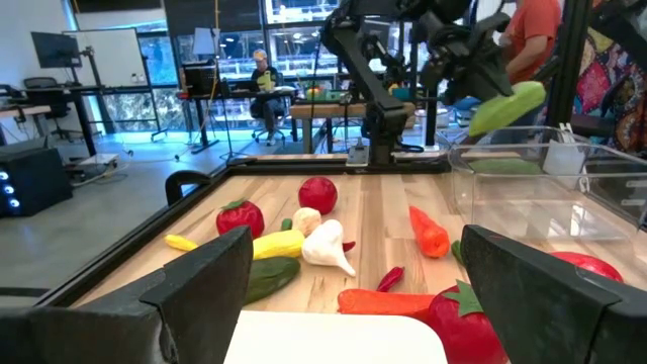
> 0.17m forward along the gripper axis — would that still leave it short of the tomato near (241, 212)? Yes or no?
yes
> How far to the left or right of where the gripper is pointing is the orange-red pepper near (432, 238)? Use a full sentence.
In the left-right direction, the orange-red pepper near (432, 238) is displaced from the claw by 0.124m to the right.
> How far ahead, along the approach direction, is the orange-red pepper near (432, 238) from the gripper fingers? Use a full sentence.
Measured along the approach axis, the fingertips are short of the orange-red pepper near (432, 238) by 0.276m.
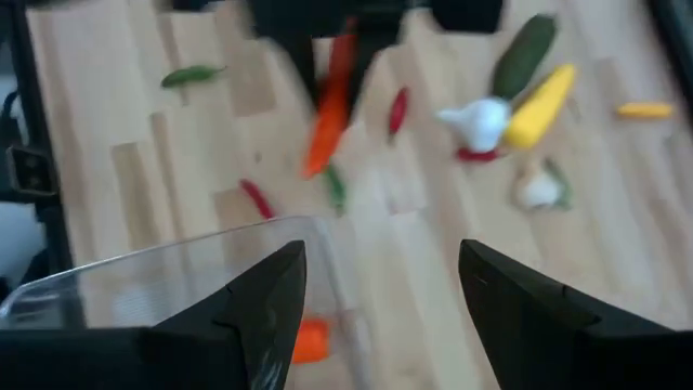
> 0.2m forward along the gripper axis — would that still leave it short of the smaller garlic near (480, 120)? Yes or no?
yes
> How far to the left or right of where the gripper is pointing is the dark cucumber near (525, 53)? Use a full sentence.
In the left-right direction, the dark cucumber near (525, 53) is displaced from the claw by 0.183m to the right.
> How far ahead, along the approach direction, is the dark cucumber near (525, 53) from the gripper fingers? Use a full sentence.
Measured along the approach axis, the fingertips are short of the dark cucumber near (525, 53) by 0.326m.
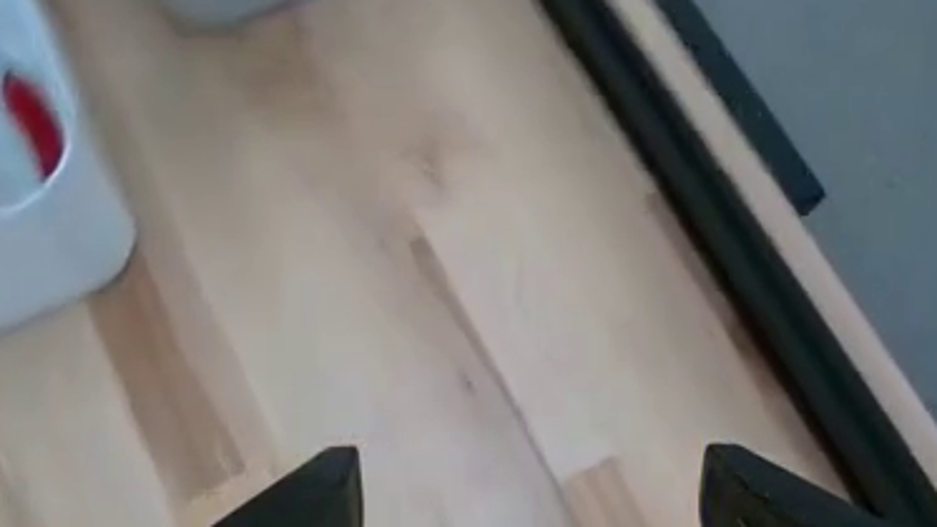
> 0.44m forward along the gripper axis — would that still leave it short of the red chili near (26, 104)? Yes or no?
no
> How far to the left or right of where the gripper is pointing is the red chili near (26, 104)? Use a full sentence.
In the left-right direction, the red chili near (26, 104) is displaced from the claw by 0.190m to the left.
